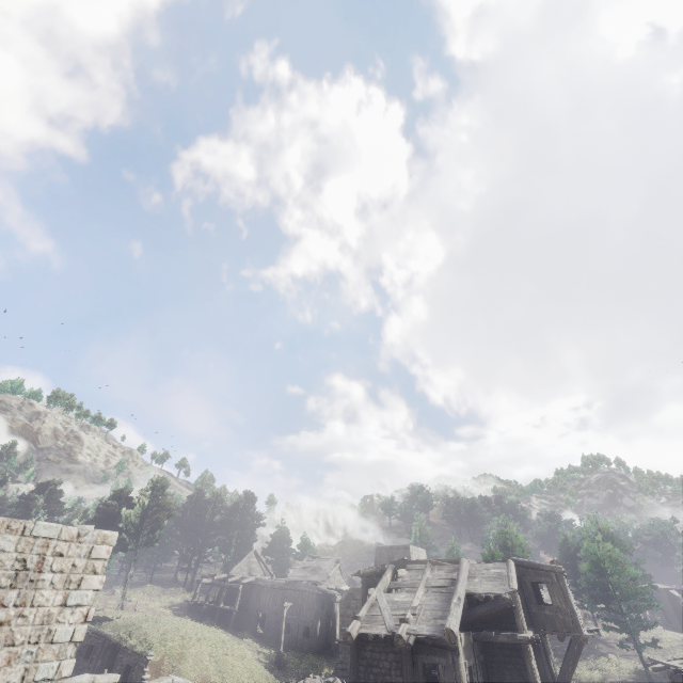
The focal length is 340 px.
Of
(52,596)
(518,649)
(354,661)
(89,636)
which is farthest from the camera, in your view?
(89,636)

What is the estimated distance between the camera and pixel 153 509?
43969 mm

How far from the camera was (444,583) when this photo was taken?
18188mm

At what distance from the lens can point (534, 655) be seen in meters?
16.4

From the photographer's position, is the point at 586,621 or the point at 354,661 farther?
the point at 586,621

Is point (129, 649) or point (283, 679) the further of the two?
point (283, 679)

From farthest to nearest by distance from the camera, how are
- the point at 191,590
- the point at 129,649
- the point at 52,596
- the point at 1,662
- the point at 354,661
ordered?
the point at 191,590, the point at 129,649, the point at 354,661, the point at 52,596, the point at 1,662

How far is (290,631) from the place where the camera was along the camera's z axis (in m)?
38.1

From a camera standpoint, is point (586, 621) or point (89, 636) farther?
point (586, 621)

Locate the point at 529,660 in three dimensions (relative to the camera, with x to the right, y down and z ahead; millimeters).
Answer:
(8252, 13956, 14961)

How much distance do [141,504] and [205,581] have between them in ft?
43.8

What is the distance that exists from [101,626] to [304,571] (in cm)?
2361

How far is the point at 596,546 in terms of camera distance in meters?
29.9

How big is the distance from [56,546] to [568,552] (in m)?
53.4

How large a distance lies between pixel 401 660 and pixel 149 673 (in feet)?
54.1

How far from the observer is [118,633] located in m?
24.1

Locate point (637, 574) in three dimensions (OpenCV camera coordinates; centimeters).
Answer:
(2444, 1925, 2819)

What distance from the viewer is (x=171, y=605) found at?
43094 mm

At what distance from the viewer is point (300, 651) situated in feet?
119

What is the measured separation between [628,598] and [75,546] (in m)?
38.9

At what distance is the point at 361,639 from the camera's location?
16.3 metres

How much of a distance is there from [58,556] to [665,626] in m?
65.5

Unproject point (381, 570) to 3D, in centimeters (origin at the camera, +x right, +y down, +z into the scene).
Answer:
(257, 1469, 2192)
